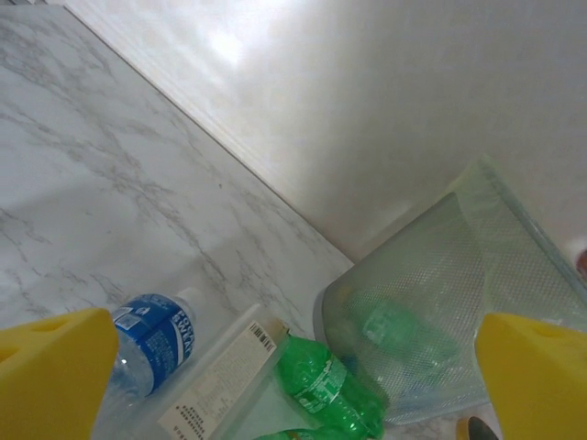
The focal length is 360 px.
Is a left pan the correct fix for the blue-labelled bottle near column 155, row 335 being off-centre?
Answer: yes
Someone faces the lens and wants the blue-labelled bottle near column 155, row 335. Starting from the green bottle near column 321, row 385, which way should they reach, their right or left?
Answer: right
